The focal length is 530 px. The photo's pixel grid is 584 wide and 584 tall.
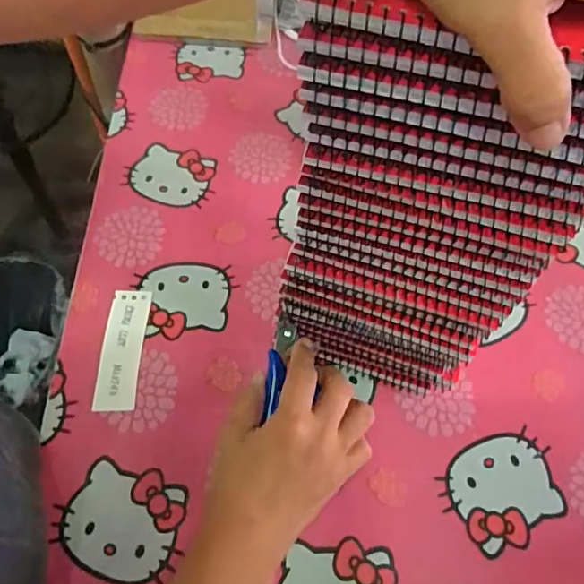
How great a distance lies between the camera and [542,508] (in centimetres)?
37.2

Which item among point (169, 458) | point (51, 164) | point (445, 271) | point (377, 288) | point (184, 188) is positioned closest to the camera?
point (445, 271)

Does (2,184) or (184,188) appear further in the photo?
(2,184)

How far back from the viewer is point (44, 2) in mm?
211

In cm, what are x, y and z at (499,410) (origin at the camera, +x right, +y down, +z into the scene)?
(16.3, 9.4, 41.0)

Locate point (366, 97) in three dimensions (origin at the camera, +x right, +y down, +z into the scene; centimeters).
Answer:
(3.0, -7.9, 21.4)

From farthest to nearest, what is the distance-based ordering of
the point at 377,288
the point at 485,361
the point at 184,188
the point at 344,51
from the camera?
1. the point at 184,188
2. the point at 485,361
3. the point at 377,288
4. the point at 344,51

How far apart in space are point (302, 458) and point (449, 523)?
0.457 feet

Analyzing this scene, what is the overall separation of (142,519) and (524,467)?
28.0 centimetres

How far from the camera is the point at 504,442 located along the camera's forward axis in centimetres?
39.6

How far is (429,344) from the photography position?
0.340m

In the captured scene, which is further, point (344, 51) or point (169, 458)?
point (169, 458)

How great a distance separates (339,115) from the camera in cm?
22.7

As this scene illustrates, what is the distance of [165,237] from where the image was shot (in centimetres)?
48.5

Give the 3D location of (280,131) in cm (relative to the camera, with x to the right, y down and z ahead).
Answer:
(-1.2, -17.0, 56.0)

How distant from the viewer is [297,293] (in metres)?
0.350

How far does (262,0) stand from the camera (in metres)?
0.630

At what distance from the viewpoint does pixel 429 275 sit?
29.6 cm

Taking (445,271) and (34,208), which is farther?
(34,208)

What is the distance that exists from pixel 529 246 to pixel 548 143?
0.073m

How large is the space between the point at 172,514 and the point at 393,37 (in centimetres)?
32.4

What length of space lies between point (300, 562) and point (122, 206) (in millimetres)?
346

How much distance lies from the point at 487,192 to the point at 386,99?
0.064 metres
